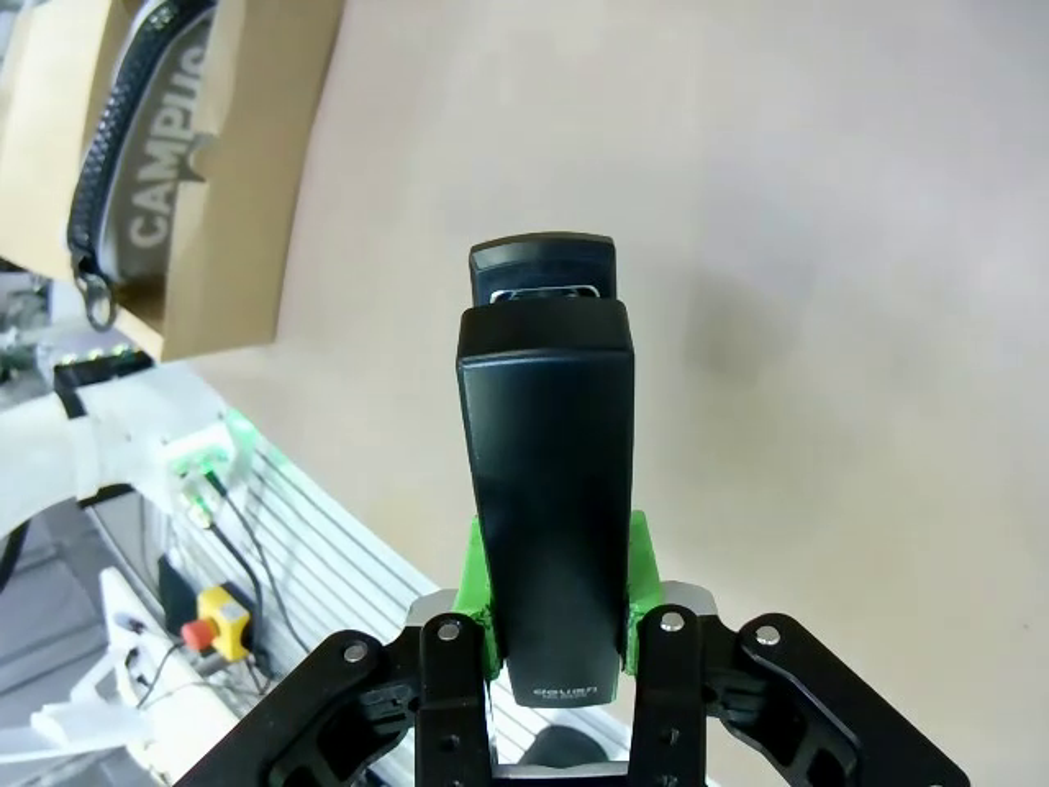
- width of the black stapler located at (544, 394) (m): 0.03
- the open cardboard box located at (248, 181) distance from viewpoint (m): 0.30
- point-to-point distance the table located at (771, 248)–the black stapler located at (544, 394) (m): 0.17
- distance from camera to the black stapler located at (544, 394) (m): 0.10
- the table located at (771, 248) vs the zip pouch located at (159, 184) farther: zip pouch
